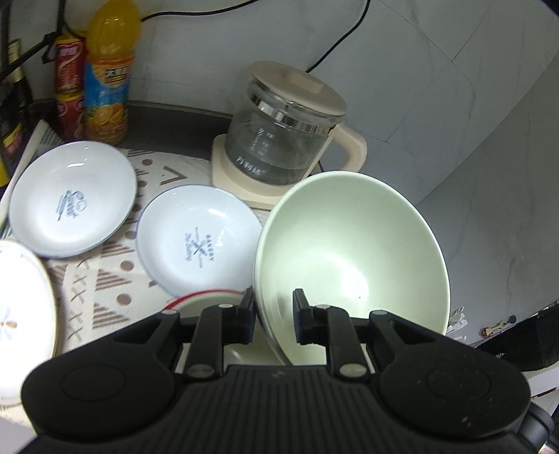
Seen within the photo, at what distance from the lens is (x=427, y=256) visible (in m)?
0.175

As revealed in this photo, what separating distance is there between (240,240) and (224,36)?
0.334 m

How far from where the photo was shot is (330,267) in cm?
20.3

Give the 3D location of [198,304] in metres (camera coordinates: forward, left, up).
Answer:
(0.203, 0.065, -0.059)

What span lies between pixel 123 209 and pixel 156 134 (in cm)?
19.1

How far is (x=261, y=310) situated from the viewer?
0.122 meters

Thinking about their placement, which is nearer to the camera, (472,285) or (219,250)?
(219,250)

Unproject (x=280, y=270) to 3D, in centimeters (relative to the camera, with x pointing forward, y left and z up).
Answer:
(17.6, -0.2, -2.6)

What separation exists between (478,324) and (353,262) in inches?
31.19

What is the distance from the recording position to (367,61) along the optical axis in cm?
40.3

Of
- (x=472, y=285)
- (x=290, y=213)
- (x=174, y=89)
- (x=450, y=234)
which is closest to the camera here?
(x=290, y=213)

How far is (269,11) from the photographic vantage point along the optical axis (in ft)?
0.983

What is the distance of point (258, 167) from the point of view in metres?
0.359

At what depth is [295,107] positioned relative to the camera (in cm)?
28.7

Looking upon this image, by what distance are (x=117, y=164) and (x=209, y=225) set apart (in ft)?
0.550

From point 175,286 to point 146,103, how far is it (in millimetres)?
342

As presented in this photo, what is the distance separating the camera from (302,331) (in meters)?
0.103

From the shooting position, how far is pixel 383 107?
20.08 inches

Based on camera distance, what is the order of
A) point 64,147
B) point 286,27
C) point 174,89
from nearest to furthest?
point 64,147, point 286,27, point 174,89

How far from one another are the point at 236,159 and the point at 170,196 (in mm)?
110

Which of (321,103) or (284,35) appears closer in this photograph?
(321,103)

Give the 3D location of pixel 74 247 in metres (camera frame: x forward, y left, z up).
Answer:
(0.254, 0.253, -0.018)

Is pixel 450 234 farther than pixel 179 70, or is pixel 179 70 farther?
pixel 450 234
